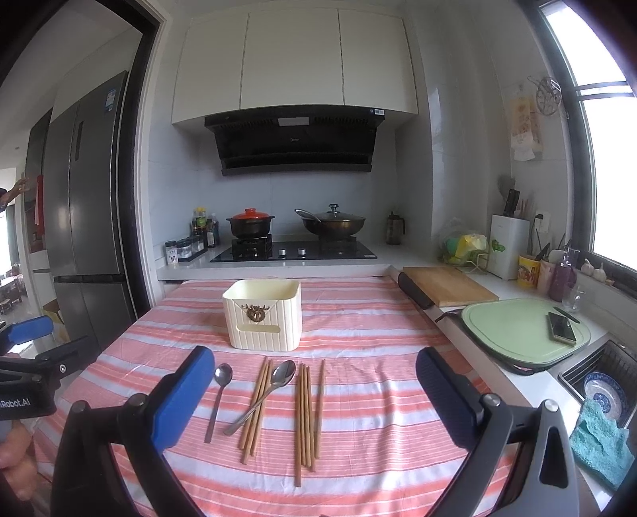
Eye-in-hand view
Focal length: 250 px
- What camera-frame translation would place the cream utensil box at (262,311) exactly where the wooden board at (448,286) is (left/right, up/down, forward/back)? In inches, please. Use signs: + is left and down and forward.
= -20.0, -1.6, 6.7
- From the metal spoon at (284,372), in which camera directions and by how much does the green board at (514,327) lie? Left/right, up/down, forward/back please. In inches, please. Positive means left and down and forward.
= -20.2, -2.4, -0.7
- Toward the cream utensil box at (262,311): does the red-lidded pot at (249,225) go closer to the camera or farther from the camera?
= closer
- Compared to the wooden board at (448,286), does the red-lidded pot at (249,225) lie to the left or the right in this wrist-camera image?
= left
